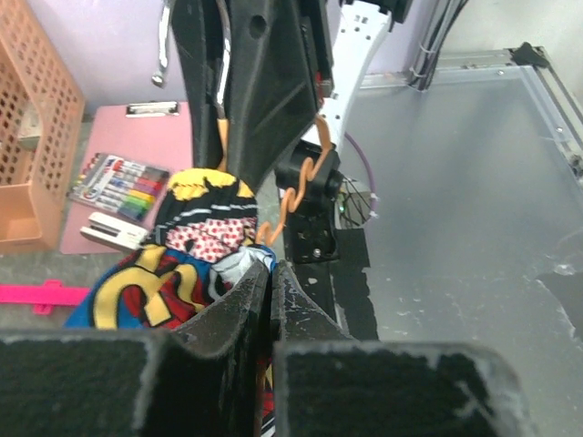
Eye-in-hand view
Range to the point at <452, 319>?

0.540 m

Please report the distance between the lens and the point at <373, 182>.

0.653 m

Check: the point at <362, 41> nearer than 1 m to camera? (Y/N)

Y

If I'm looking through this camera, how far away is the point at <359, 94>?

0.754 m

